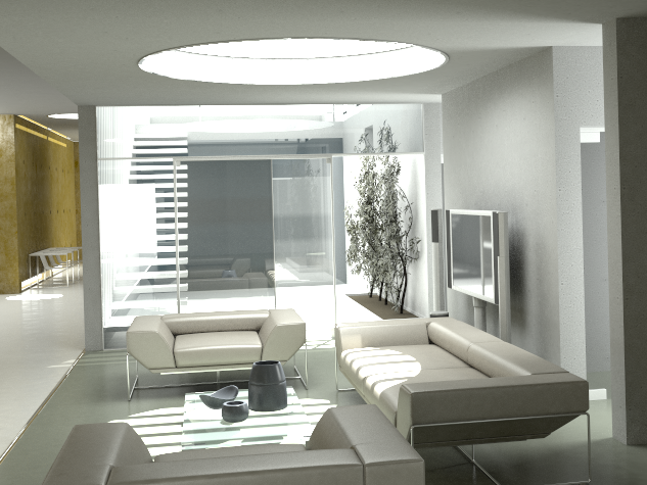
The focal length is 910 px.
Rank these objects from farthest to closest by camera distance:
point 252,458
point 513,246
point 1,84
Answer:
point 1,84 > point 513,246 > point 252,458

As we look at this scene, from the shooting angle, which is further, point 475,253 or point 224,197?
point 224,197

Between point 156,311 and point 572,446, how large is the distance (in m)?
5.70

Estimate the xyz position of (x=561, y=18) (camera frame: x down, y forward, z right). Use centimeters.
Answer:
(-140, 556, 149)

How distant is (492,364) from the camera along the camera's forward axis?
5764 millimetres

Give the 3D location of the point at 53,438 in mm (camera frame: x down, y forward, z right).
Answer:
(1357, 6447, -1867)

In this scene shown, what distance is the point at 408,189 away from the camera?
11.5 metres

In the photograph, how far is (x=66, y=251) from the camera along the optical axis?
18561 mm

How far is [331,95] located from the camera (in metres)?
9.58

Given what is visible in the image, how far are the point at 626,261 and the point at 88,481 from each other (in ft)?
11.8

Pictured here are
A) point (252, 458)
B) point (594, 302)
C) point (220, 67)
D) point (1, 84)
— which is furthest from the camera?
point (1, 84)

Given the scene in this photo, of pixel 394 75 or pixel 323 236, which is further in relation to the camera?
pixel 323 236

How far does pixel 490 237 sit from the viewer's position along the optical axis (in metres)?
7.55

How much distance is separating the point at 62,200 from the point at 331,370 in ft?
51.1

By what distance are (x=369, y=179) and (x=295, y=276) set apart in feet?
7.45

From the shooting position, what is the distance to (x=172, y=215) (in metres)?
10.2

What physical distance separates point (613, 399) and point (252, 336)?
331cm

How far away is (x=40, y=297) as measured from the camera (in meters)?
16.2

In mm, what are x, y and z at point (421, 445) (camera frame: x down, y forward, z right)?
(1121, 5036, 543)

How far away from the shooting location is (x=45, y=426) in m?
6.81

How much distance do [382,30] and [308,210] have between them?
185 inches

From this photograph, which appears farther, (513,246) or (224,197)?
(224,197)

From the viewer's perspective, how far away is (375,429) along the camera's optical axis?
408cm
